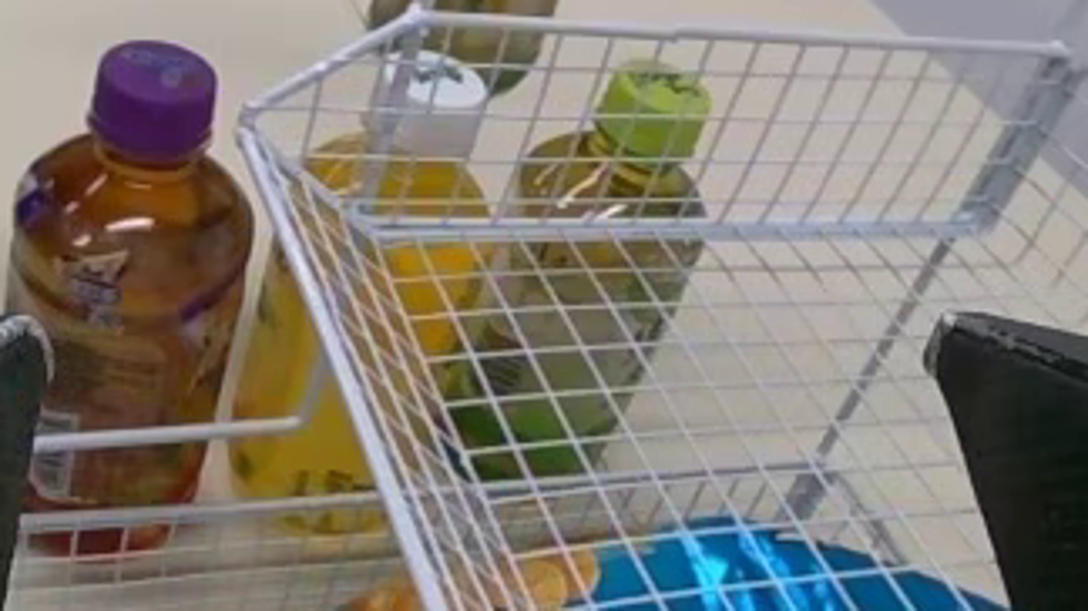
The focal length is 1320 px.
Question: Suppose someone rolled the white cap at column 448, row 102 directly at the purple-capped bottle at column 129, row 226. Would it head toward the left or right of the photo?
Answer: left

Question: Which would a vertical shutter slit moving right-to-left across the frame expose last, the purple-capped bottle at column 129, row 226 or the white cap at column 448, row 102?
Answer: the purple-capped bottle

